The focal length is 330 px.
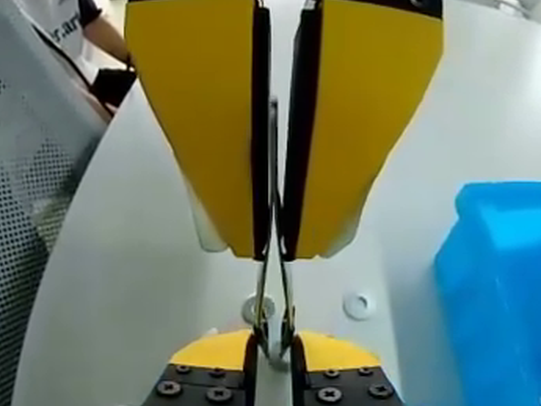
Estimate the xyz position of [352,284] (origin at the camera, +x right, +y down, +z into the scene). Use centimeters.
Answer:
(4.0, 4.1, 15.8)

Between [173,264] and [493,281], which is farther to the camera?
[173,264]

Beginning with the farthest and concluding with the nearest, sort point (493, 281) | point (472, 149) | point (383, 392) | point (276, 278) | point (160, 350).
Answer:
point (472, 149)
point (276, 278)
point (160, 350)
point (493, 281)
point (383, 392)

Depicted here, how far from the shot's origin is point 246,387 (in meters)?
0.076

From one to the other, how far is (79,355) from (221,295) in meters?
0.080

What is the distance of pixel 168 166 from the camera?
0.699ft

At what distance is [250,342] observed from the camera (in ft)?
0.318

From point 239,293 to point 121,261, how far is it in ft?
0.223

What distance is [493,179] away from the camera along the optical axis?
202 millimetres

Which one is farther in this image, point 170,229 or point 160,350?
point 170,229

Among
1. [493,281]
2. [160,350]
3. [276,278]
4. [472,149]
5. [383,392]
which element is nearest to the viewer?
[383,392]

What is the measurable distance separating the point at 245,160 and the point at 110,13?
3.585m

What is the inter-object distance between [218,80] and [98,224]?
0.170 metres

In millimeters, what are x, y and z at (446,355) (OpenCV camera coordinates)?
(83, 74, 130)

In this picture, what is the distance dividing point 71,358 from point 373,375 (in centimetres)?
13.9

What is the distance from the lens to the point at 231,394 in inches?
2.72

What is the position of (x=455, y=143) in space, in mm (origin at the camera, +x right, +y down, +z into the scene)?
(144, -45, 227)

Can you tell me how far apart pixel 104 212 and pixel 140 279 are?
0.185 feet

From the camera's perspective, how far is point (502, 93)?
0.284m

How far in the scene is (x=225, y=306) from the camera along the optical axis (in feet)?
0.498

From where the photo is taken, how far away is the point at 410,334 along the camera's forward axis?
139 mm

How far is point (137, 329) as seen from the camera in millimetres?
142

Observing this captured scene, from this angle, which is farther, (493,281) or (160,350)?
(160,350)
